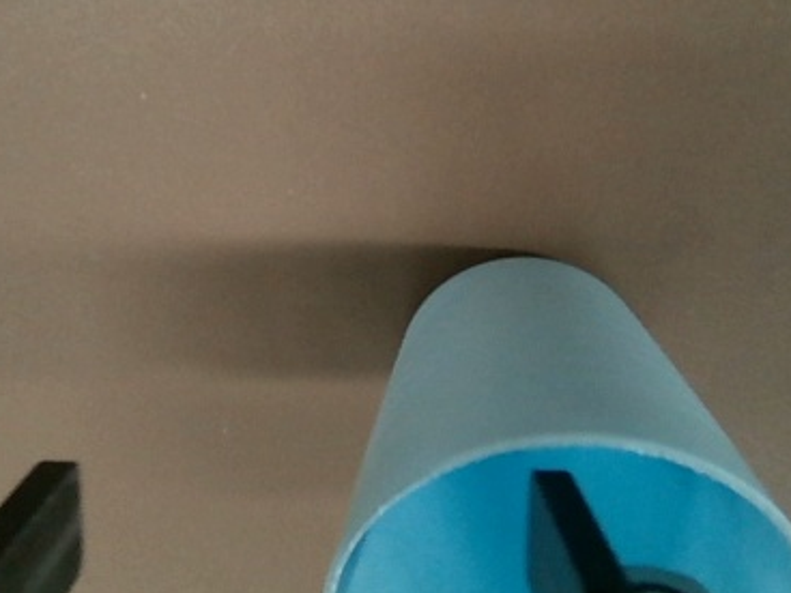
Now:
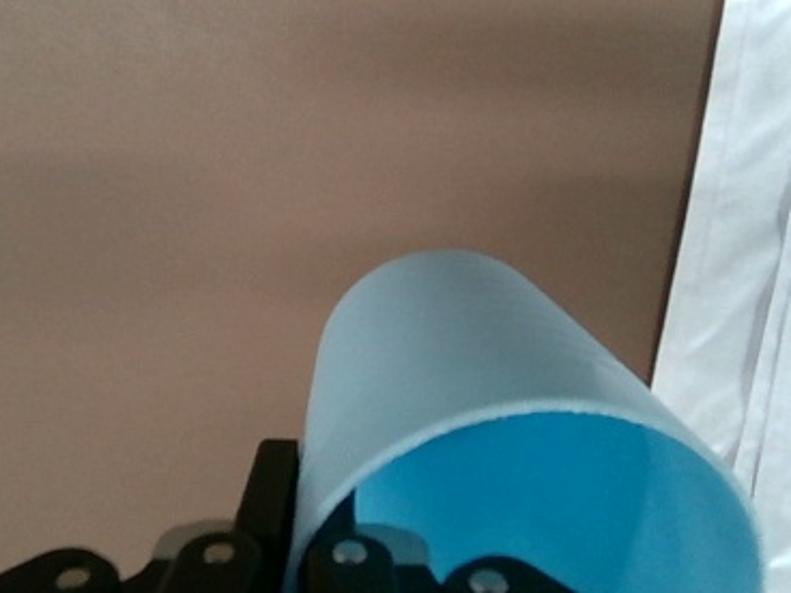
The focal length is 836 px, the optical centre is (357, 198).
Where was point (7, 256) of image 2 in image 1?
out of view
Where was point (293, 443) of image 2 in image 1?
on the gripper
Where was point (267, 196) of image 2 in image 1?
[413, 170]
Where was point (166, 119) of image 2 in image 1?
[215, 39]
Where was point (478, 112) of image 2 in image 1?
out of view
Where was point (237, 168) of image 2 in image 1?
[354, 122]
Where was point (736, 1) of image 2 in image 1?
out of view
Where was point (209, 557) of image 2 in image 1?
on the gripper
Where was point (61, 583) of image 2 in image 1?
on the gripper
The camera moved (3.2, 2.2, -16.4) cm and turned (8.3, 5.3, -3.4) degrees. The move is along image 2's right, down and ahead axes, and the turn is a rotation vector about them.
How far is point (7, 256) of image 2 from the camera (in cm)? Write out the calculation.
In image 1: out of view, so can't triangulate
Depth by eye: about 35.9 cm
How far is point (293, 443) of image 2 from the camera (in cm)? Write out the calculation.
In image 1: it moves with the camera, so can't triangulate
Depth by eye: about 16.0 cm
